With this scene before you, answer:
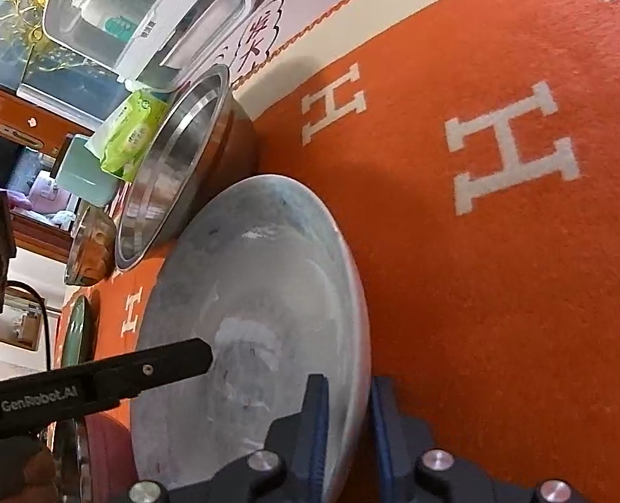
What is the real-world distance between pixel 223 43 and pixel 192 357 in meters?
0.468

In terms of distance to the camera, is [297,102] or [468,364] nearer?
[468,364]

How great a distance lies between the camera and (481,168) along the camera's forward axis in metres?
0.124

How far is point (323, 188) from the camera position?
185mm

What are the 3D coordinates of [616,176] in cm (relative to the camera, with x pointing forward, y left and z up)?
(8.6, -8.9, 2.5)

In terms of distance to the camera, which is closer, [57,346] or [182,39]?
[182,39]

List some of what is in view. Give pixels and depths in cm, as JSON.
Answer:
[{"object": "pale plate", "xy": [251, 343], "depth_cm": 16.9}]

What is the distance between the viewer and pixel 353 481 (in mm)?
117

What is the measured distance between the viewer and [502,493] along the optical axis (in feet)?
0.200

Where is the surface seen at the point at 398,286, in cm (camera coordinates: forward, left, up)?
(13.4, -3.1, -1.2)

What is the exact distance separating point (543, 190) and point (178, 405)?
7.85 inches

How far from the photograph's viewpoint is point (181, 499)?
2.59 inches

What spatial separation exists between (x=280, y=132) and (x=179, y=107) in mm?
103

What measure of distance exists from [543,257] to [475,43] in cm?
10.7

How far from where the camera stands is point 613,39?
95 millimetres

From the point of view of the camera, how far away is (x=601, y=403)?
0.235 feet

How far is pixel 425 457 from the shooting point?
2.81 inches

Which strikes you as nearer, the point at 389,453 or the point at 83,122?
the point at 389,453
